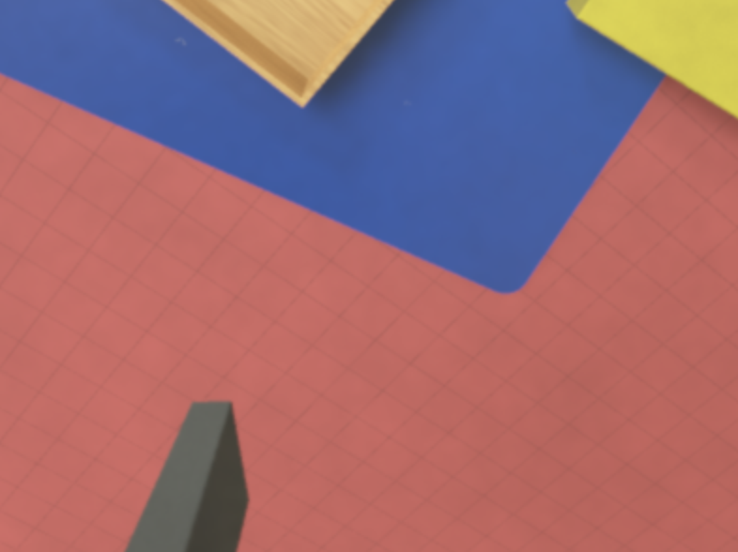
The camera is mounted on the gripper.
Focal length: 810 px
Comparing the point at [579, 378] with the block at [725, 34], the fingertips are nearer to the block at [725, 34].
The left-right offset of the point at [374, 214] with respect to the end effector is 4.0 cm left.
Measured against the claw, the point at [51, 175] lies left.
